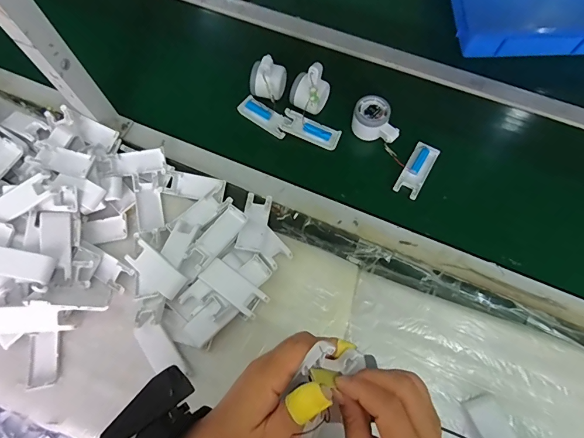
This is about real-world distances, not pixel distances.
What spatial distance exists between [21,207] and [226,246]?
293mm

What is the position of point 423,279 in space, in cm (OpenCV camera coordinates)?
(19.6, 9.0, 55.2)

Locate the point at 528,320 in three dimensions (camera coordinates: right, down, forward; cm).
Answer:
(33.4, 14.3, 52.5)

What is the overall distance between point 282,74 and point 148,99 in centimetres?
26.0

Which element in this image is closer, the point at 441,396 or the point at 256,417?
the point at 256,417

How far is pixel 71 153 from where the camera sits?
1.887 ft

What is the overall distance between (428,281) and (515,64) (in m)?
0.49

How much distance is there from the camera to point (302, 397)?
0.26 meters

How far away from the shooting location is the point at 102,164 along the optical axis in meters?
0.59

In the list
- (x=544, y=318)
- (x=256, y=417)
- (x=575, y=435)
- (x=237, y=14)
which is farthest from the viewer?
(x=237, y=14)

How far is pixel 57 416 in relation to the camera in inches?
19.28

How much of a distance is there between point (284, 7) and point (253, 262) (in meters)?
0.57

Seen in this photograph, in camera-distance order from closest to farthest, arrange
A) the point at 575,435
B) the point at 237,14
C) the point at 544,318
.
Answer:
the point at 575,435
the point at 544,318
the point at 237,14

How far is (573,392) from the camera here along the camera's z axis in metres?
0.48

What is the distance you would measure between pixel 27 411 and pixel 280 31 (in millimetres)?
768

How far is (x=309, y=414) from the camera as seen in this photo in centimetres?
25.7

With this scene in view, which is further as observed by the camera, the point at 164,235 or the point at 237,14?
the point at 237,14

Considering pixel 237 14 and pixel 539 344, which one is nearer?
pixel 539 344

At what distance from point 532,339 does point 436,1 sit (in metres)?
0.68

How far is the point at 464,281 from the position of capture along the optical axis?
0.55m

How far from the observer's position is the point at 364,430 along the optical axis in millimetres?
273

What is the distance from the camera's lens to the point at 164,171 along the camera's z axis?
1.975 ft

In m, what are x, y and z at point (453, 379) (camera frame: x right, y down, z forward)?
(0.216, 0.214, 0.496)
